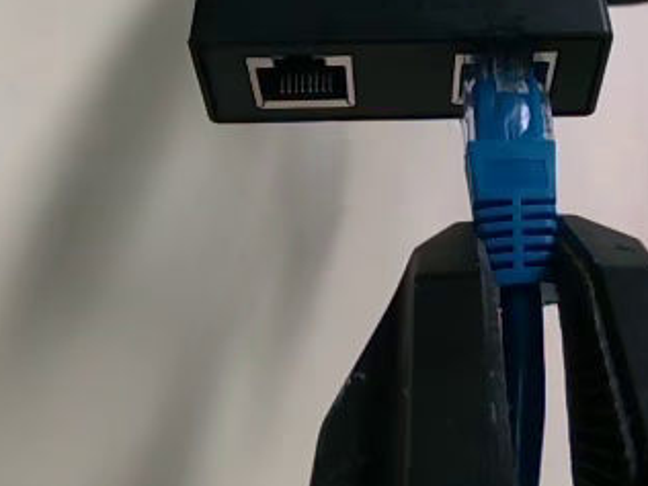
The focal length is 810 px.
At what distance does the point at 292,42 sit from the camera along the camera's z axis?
0.133 meters

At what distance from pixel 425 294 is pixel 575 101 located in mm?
74

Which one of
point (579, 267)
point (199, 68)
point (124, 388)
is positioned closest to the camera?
point (579, 267)

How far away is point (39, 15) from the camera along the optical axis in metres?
0.235

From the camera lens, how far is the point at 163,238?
0.235m

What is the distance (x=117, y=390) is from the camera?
0.694 ft

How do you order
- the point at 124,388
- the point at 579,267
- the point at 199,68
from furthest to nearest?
the point at 124,388, the point at 199,68, the point at 579,267

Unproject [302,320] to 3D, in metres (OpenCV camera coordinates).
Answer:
(-0.006, 0.024, 0.259)

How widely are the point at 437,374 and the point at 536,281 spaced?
0.032 m

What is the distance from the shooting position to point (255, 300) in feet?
0.820

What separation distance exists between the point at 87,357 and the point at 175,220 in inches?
1.90

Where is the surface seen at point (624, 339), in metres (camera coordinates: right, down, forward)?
(0.026, 0.008, 0.068)

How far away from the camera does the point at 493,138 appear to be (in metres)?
0.106

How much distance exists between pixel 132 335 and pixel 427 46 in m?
0.122

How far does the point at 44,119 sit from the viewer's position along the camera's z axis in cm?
22.4

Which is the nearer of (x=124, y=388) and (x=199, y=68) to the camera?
(x=199, y=68)

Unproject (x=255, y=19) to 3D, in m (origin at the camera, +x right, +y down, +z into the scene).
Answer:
(-0.011, -0.036, 0.131)

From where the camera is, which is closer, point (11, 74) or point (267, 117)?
point (267, 117)

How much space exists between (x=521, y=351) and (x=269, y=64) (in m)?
0.067

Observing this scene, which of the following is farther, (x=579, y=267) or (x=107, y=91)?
(x=107, y=91)

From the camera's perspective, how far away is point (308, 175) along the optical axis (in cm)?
28.4

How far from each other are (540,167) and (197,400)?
0.146 metres

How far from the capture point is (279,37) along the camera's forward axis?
13.2 centimetres
